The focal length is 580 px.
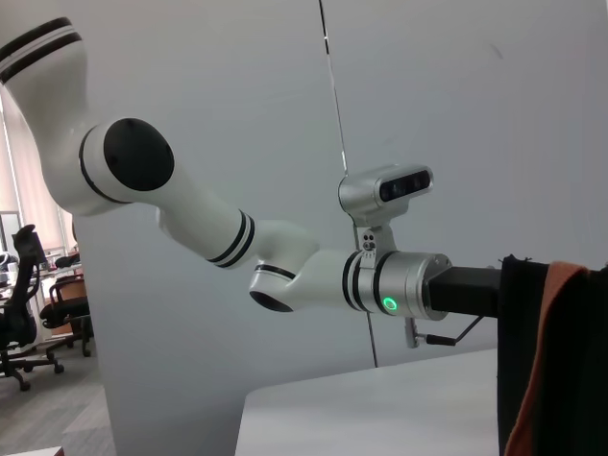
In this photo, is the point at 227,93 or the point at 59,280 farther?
the point at 59,280

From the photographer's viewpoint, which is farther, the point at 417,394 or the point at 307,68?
the point at 307,68

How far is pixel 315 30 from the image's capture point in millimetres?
831

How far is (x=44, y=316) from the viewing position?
15.479 feet

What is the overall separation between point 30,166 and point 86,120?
5.156 metres

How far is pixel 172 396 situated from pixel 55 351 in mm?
4548

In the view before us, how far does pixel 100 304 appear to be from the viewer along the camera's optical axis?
0.849 metres

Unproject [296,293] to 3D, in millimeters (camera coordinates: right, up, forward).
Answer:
(-7, -63, 558)

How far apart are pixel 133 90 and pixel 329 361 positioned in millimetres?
483

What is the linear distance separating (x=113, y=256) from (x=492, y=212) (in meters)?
0.555

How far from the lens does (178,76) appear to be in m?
0.831

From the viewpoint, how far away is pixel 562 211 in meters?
0.861

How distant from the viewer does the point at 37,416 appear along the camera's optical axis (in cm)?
325.4

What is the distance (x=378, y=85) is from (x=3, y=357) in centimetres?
388.6

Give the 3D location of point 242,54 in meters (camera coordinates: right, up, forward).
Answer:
(-0.087, 0.247, 0.831)

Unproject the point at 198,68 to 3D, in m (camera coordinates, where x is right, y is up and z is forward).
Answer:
(-0.150, 0.226, 0.831)

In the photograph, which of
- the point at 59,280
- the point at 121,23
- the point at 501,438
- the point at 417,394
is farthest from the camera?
the point at 59,280

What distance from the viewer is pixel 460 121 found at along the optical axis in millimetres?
846

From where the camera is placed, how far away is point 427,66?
83.8 cm

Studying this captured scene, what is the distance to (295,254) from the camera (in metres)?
0.566

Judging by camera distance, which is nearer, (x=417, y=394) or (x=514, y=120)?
(x=417, y=394)

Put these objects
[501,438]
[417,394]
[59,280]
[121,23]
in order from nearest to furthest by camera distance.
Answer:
[501,438] < [417,394] < [121,23] < [59,280]

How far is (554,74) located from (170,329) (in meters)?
0.668
